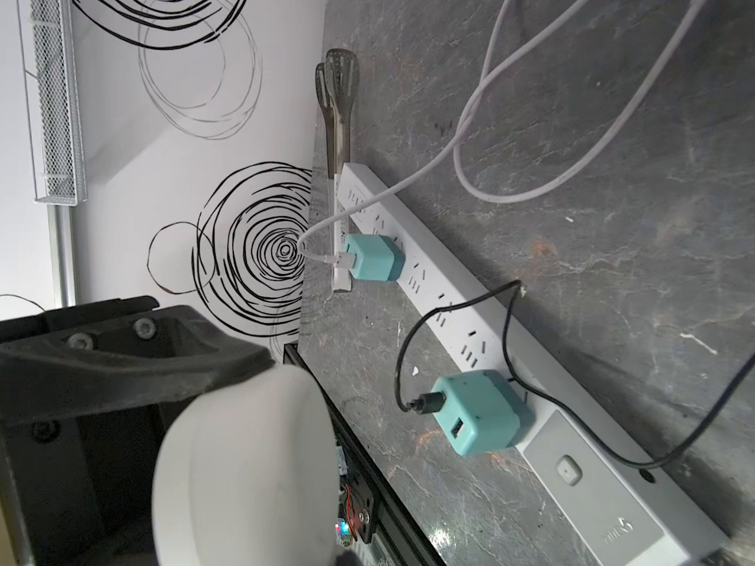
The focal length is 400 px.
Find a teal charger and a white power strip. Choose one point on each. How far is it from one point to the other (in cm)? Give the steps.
Teal charger: pixel (480, 416), depth ≈ 25.3 cm
White power strip: pixel (578, 470), depth ≈ 21.9 cm
Difference across the image ≈ 4.5 cm
Depth difference = 25.3 − 21.9 = 3.4 cm
Straight-line distance = √(difference across the image² + depth difference²) = √(4.5² + 3.4²) = 5.6 cm
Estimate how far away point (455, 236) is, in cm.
36.4
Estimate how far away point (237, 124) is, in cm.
67.5
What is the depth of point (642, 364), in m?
0.221
